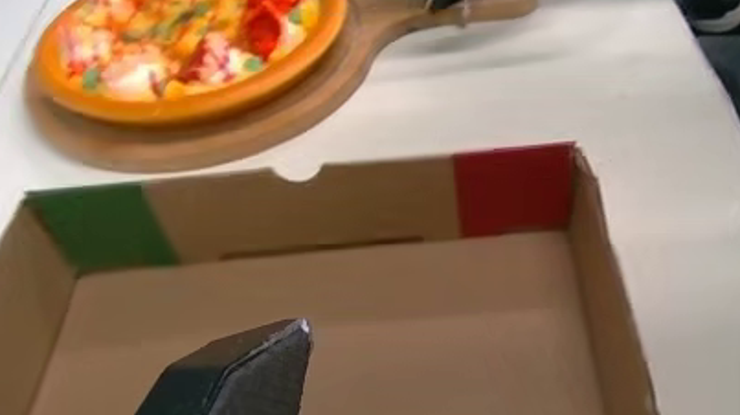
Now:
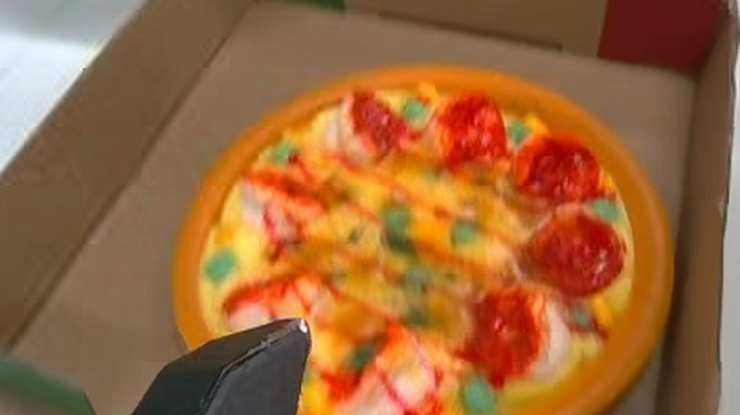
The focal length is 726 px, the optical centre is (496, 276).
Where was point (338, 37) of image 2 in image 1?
[182, 296]
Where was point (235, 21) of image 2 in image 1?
[61, 313]
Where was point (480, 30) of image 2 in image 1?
[332, 243]
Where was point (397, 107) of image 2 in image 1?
hidden
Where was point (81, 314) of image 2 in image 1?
out of view
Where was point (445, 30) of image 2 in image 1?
[295, 253]
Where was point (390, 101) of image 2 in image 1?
hidden
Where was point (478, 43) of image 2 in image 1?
[334, 257]
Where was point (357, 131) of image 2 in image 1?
hidden
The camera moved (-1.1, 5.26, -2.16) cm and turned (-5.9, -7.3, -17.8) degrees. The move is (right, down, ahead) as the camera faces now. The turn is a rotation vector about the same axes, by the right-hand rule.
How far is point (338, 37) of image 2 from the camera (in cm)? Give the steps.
Match in image 1: (182, 296)
Lens distortion: small
Corrected for the turn = (182, 296) rotated by (5.9, 7.3, 17.8) degrees = (303, 143)
Shift in y = 143 − 37 = 106 px
Pixels from centre = 143 − 276 = -133 px
Depth = (focal length × move down − pixels from centre × move ahead) ÷ shift = (726 × 5.26 − (-133) × (-2.16)) ÷ 106 = (3818.76 − 287.28) ÷ 106 = 3531.48 ÷ 106 = 33.3 cm
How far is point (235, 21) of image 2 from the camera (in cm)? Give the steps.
Match in image 1: (61, 313)
Lens distortion: small
Corrected for the turn = (61, 313) rotated by (5.9, 7.3, 17.8) degrees = (194, 126)
Shift in y = 126 − 21 = 105 px
Pixels from centre = 126 − 276 = -150 px
Depth = (focal length × move down − pixels from centre × move ahead) ÷ shift = (726 × 5.26 − (-150) × (-2.16)) ÷ 105 = (3818.76 − 324) ÷ 105 = 3494.76 ÷ 105 = 33.3 cm
